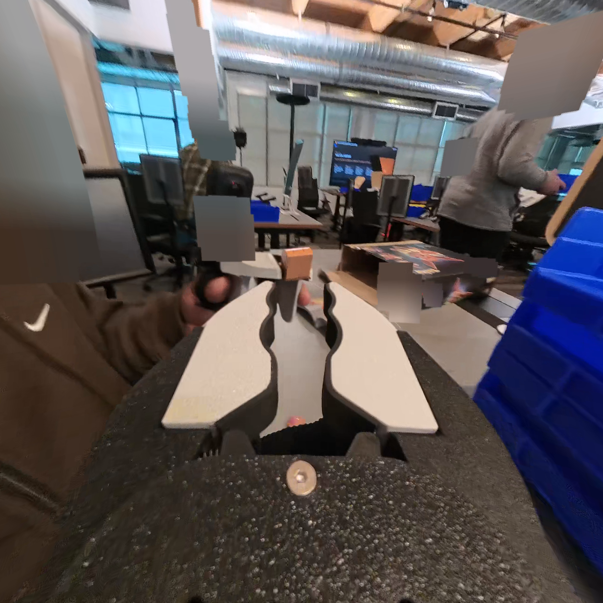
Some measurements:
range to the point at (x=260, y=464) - 5.2 centimeters
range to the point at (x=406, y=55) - 402.6 centimeters
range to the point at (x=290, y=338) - 41.4 centimeters
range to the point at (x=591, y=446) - 16.6 centimeters
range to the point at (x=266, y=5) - 375.5 centimeters
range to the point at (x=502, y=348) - 24.1 centimeters
